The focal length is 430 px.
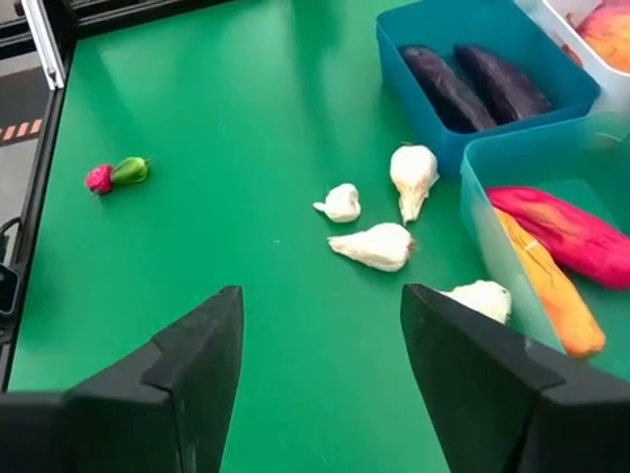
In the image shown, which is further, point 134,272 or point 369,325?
point 134,272

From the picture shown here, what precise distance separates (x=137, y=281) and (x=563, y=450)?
1.215 feet

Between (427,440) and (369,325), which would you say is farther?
(369,325)

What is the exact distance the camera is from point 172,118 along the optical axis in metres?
0.488

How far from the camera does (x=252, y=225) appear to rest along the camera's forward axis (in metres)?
0.394

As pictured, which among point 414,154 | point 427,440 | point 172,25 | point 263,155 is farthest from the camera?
point 172,25

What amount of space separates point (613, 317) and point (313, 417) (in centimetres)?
22.4

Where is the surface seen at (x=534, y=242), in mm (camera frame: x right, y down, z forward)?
(159, 4, 326)

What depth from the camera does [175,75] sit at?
0.534 metres

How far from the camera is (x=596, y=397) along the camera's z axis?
59 mm

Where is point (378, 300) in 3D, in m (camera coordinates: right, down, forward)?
(0.049, 0.050, 0.344)

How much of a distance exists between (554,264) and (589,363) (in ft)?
0.227

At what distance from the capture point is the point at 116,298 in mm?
365

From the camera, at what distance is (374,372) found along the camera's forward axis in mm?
314

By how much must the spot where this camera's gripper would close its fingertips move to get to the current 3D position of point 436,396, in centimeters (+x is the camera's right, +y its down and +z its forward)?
(2.4, 1.4, -1.9)

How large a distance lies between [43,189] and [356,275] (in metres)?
0.363

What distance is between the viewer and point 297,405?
1.000ft

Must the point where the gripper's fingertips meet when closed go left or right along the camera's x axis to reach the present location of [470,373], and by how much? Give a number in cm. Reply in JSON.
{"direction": "right", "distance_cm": 2.6}

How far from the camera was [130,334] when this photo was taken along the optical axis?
34.5cm

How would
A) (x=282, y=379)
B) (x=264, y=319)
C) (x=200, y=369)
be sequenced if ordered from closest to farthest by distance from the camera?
(x=200, y=369) → (x=282, y=379) → (x=264, y=319)

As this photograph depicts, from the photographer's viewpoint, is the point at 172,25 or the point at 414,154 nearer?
the point at 414,154

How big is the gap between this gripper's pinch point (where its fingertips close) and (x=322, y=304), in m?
0.238

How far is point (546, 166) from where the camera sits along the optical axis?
0.373 meters

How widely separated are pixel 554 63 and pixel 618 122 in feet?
0.292

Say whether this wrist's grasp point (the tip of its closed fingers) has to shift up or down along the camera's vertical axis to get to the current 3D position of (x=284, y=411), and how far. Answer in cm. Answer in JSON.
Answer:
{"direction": "down", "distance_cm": 10.7}

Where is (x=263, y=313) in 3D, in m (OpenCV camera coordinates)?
(-0.043, 0.062, 0.345)

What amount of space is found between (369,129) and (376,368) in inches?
9.59
